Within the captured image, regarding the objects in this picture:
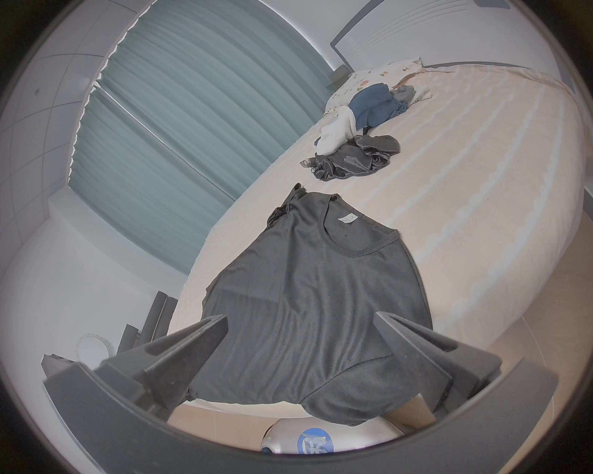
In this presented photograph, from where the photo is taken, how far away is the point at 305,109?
4.256ft

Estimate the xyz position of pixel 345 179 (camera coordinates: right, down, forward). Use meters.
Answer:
(0.120, -0.140, 0.364)

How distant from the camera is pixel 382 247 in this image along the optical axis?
0.663 feet

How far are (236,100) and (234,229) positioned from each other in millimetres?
1289

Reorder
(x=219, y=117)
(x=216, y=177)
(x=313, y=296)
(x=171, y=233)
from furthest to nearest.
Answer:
(x=171, y=233)
(x=216, y=177)
(x=219, y=117)
(x=313, y=296)

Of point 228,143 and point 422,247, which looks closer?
point 422,247

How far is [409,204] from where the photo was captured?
0.208 metres

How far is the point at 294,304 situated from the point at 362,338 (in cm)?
12.5

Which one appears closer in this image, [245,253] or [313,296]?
[313,296]

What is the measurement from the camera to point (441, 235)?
15.2 cm

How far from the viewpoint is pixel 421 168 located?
22.2 cm

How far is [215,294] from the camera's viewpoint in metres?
0.491

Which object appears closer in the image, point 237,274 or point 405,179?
point 405,179

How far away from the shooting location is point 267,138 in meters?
1.412

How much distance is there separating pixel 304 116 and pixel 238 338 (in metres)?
1.748

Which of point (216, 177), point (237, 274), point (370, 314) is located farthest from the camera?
point (216, 177)

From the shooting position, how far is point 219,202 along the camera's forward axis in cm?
172.5

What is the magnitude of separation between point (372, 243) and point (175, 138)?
1.943 metres

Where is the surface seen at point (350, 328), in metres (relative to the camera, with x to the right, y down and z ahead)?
(0.063, 0.106, 0.166)

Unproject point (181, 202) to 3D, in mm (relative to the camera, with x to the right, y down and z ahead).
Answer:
(-1359, -411, 1632)

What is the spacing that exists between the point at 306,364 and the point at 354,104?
606 millimetres

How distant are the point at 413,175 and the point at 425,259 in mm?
160

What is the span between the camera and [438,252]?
14.6cm
